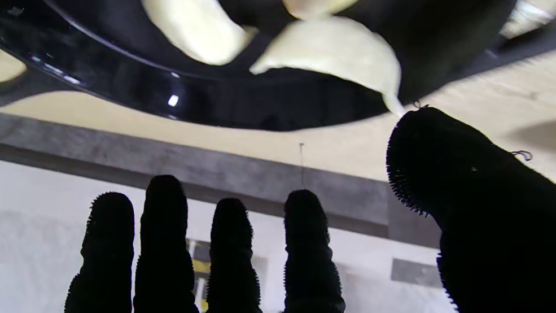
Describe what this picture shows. Black gripper fingers reach toward a glossy black dish holding pale, dumpling-like pieces, with a beige surface and a grey and white background behind.
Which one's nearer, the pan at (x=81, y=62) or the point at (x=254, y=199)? the pan at (x=81, y=62)
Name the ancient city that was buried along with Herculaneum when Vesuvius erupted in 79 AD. Pompeii
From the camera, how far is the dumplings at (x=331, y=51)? 0.151 metres
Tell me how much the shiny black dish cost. The photo doesn't show what the black dish cost, so I can't tell.
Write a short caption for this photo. Black gripper fingers near pale food
